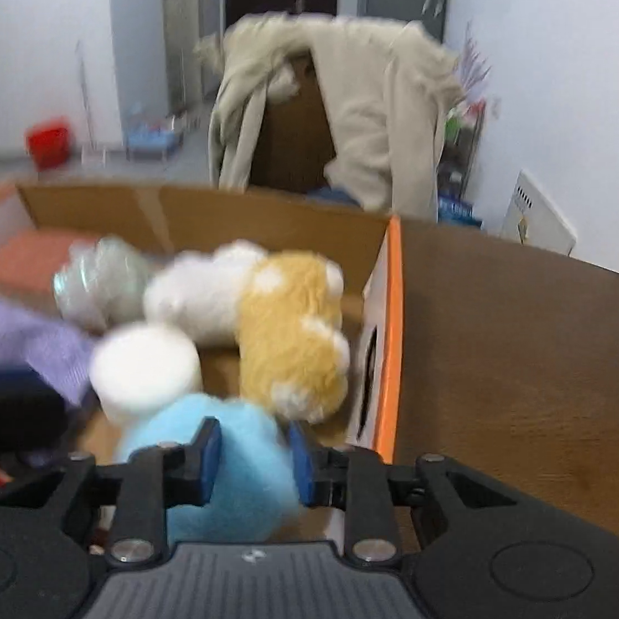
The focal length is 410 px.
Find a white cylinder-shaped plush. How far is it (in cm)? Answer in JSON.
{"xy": [144, 371], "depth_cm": 20.7}
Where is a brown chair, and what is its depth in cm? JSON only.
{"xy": [288, 144], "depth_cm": 83.9}
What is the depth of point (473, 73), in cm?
145.1
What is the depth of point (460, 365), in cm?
25.7
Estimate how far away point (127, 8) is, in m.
1.941
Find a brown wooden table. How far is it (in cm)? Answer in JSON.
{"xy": [531, 349], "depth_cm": 26.7}
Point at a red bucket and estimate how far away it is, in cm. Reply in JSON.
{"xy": [48, 141], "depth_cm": 232.6}
